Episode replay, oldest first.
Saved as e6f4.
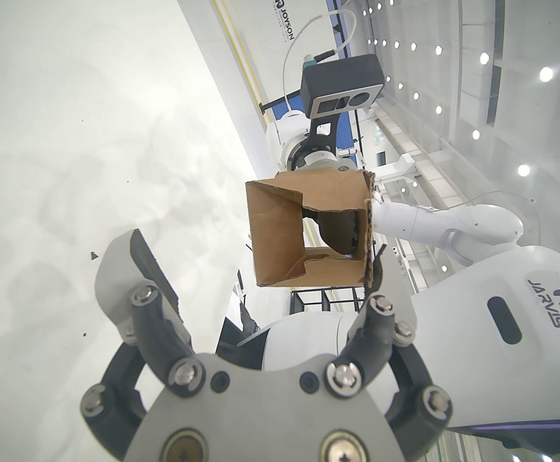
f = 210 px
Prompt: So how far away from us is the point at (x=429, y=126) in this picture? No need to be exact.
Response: 522 cm

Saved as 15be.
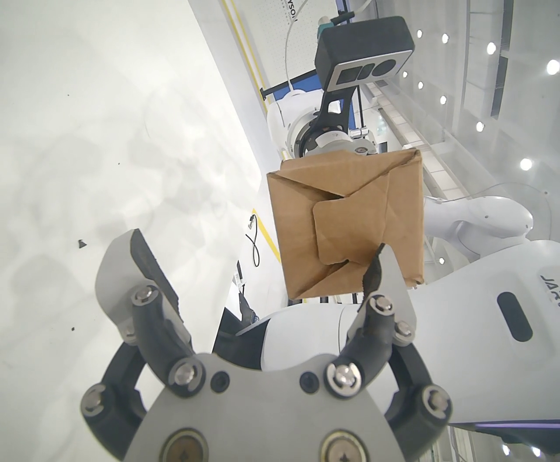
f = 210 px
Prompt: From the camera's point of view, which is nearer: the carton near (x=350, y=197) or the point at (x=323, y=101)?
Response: the carton near (x=350, y=197)

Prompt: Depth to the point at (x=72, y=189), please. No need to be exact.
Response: 20 cm

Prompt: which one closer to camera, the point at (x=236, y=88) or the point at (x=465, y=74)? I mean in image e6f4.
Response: the point at (x=236, y=88)

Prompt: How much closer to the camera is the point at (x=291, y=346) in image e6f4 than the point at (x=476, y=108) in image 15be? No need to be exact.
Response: 340 cm

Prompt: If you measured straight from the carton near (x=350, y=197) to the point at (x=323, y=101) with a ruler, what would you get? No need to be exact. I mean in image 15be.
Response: 16 cm

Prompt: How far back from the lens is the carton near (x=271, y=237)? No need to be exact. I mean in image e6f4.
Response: 15 cm

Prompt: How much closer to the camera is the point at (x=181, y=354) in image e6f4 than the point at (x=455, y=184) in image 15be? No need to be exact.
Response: 441 cm

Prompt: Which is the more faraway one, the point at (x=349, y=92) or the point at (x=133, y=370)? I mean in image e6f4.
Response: the point at (x=349, y=92)

